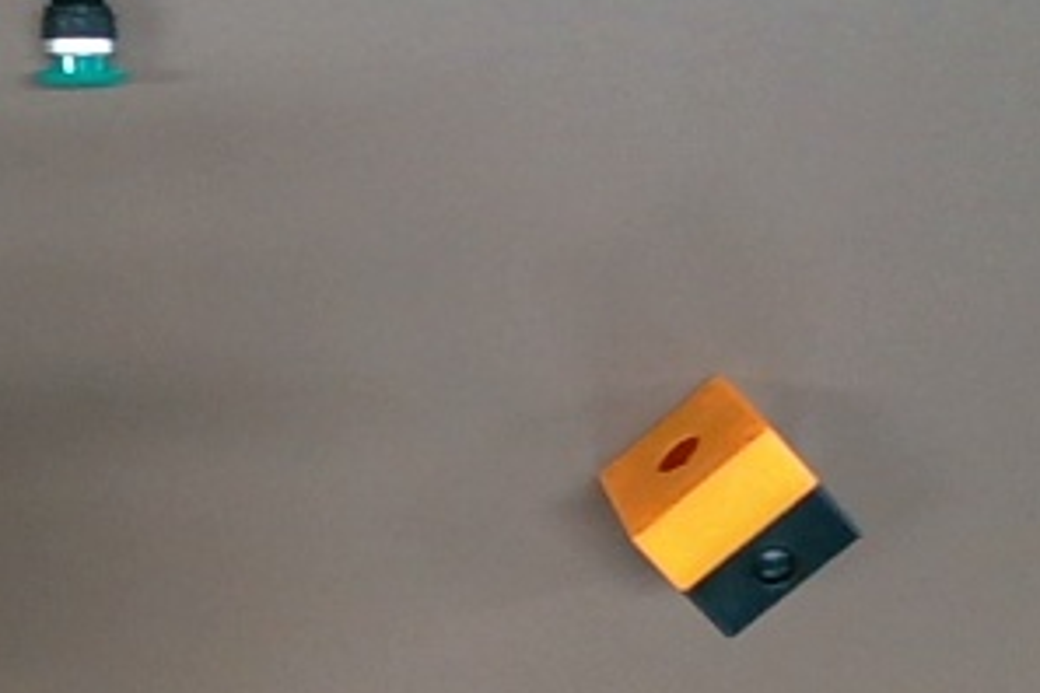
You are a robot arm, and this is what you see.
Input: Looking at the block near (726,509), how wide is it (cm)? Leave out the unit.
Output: 7.1
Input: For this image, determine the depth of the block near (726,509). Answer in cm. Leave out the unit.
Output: 54.8
